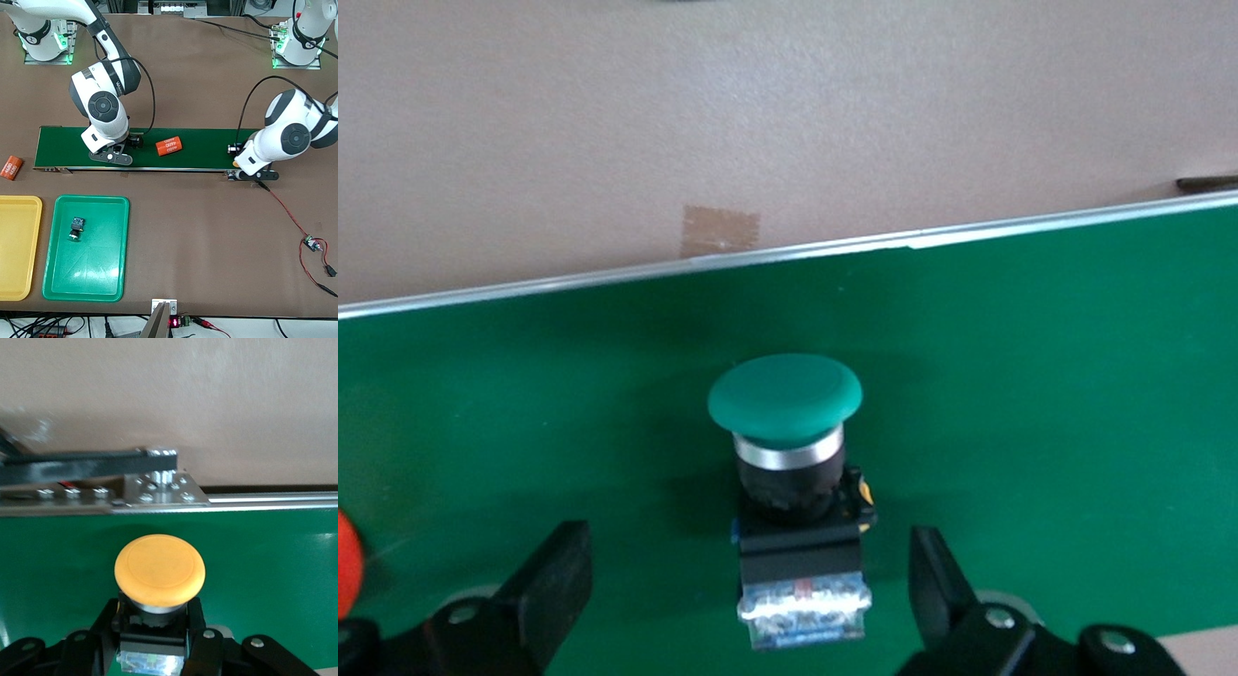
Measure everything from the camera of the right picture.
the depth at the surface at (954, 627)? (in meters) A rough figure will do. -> 0.11 m, roughly.
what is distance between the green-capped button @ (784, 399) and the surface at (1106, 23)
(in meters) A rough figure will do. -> Close to 0.19 m.
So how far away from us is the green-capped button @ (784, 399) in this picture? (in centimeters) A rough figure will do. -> Its depth is about 14 cm.
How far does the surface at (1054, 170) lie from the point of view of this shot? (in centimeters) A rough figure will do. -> 21 cm from the camera.
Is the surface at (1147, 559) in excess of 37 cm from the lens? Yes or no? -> no
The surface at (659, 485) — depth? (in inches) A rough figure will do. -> Estimated at 6 in.
